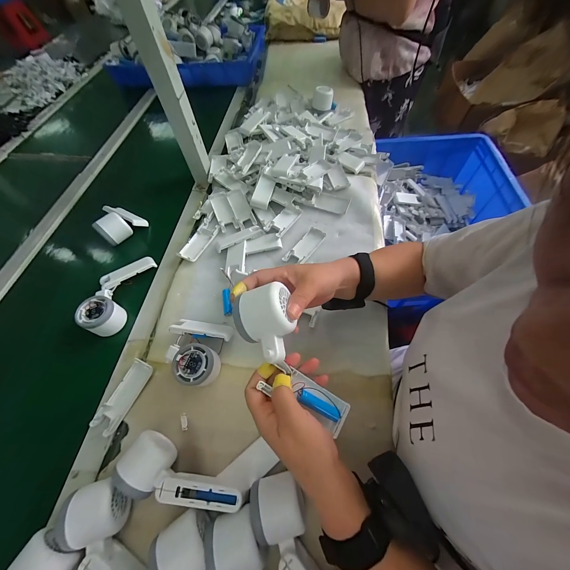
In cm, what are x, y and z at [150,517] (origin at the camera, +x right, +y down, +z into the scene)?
(-17.2, 29.9, 32.0)

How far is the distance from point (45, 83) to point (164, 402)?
3.829 ft

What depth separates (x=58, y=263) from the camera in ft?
1.814

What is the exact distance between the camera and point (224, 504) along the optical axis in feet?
0.933

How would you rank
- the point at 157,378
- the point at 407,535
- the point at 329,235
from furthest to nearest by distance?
the point at 329,235, the point at 157,378, the point at 407,535

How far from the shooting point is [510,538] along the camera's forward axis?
0.539ft

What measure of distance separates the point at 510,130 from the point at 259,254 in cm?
141.2

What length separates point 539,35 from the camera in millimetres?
1236

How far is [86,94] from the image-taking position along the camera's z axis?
867 millimetres

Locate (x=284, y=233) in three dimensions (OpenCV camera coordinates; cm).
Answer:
(-0.2, -10.6, 51.3)

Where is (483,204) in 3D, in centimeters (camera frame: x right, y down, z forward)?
(55.9, -22.6, 70.0)

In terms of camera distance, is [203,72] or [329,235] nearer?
[329,235]

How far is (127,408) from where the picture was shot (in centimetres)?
37.3

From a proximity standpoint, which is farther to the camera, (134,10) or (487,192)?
(487,192)

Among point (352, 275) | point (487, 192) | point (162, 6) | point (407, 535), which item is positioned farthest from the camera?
point (162, 6)

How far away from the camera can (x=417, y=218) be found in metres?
0.719

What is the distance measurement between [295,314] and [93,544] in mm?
346

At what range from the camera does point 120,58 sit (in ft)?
2.670

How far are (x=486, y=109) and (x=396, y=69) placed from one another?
0.938 metres

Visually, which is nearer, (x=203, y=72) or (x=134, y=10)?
(x=134, y=10)

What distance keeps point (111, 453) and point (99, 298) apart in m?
0.240

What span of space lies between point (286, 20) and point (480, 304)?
4.053 feet

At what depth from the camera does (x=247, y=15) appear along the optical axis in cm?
112.6
